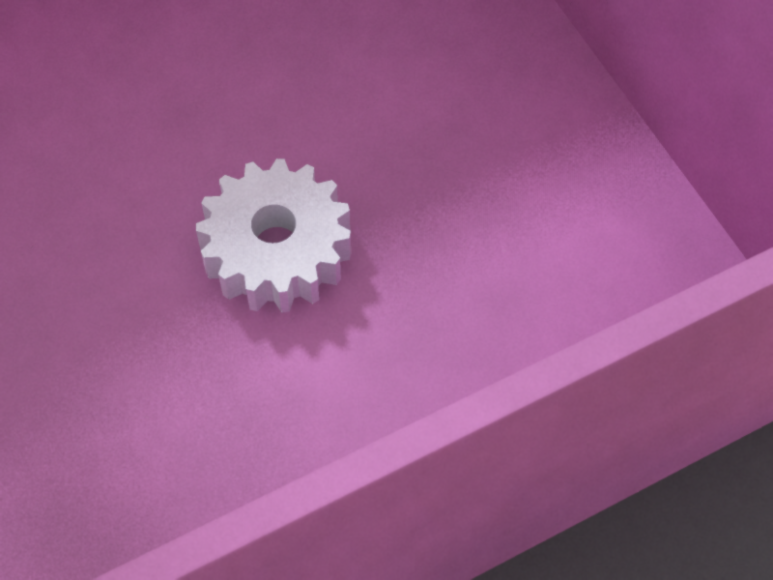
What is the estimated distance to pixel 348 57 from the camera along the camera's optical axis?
0.448 m

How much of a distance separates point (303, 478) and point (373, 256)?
16.4 centimetres

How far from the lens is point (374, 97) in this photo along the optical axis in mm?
441

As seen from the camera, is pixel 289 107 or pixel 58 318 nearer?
pixel 58 318

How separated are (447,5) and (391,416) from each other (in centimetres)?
15.4

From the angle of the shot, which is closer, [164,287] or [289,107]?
[164,287]

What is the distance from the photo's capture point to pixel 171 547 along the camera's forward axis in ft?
0.818

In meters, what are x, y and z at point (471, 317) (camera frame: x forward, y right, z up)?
(0.403, 0.026, -0.008)

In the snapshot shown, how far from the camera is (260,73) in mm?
445

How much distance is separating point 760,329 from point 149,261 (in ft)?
0.635

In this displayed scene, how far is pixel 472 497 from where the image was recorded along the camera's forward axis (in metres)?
0.299

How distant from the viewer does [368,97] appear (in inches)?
17.35

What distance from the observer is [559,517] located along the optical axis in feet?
1.179

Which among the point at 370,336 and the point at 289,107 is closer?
the point at 370,336

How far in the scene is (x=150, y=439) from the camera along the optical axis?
0.384 meters

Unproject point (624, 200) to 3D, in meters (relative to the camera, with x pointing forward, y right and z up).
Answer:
(0.423, 0.076, 0.028)
